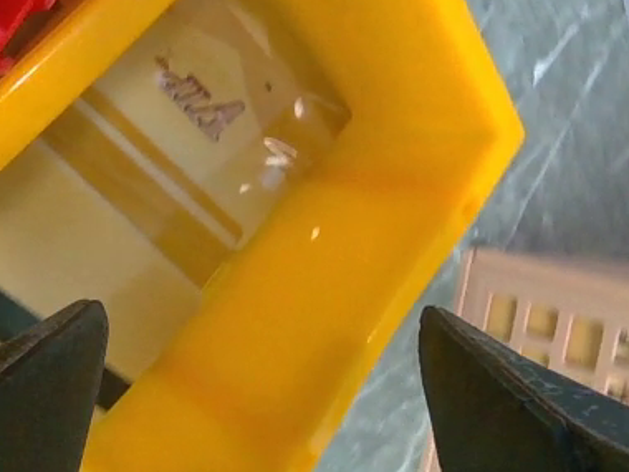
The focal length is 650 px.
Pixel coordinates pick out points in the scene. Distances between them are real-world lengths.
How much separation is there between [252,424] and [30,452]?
0.274ft

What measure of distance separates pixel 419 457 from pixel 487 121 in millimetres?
208

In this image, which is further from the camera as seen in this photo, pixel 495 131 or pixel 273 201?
pixel 273 201

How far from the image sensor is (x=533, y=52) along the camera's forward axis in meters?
0.346

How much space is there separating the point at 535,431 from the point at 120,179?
0.142m

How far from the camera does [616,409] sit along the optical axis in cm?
8.9

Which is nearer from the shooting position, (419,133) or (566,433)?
(566,433)

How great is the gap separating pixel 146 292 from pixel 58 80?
10.3 cm

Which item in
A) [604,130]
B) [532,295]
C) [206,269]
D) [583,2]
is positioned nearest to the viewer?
[206,269]

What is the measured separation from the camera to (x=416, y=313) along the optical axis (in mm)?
317

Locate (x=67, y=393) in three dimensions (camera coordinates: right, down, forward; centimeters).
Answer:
(-4.7, 3.0, 12.0)

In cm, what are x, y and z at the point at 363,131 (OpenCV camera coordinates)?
(1.7, -3.7, 23.4)

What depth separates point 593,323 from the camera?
0.947 feet

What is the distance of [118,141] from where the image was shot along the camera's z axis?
0.190m

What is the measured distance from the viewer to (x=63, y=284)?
7.33 inches

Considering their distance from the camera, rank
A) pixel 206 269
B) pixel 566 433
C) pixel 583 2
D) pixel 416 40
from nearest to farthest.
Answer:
1. pixel 566 433
2. pixel 416 40
3. pixel 206 269
4. pixel 583 2

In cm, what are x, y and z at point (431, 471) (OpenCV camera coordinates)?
(6.1, 12.3, 34.3)

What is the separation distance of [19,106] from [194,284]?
0.114 meters

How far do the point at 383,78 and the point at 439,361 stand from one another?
118mm

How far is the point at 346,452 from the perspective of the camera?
0.304 m

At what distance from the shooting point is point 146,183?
0.651 feet

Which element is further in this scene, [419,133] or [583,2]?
[583,2]

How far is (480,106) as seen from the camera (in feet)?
0.648
